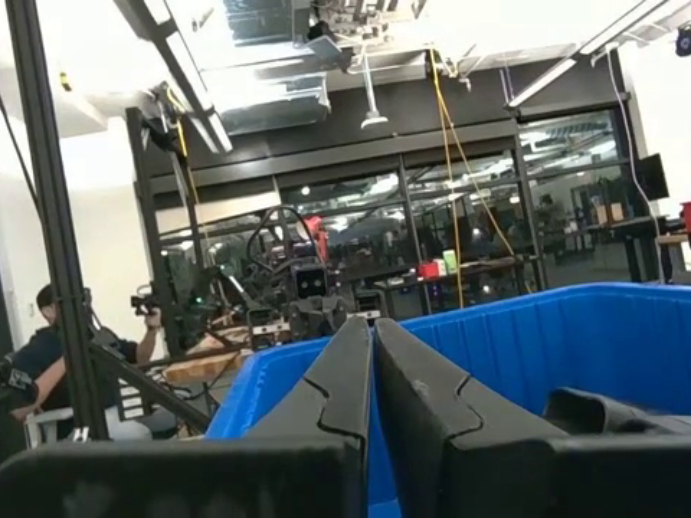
How far back from the lens is the surface at (542,220)? [m]
Answer:
5.09
What's the z-distance of the surface at (354,196) from the camera? [m]
Answer:
4.98
the depth at the surface at (389,130)? [m]
Answer:
5.04
Quick one: depth of the surface at (543,387)? [m]
Answer:
0.58
Distance from the surface at (543,387) to the surface at (321,134)? [m]
Answer:
4.65
When you look at this picture and think about how far things are from the camera, which would you say is nearer, the surface at (596,131) or the surface at (613,304)?
Answer:
surface at (613,304)
In this picture, how far from the camera is the surface at (321,134)? [m]
Answer:
4.96
If I drew a straight line from the surface at (596,131) to the surface at (389,130), how long would it be? [m]
Answer:
2.35
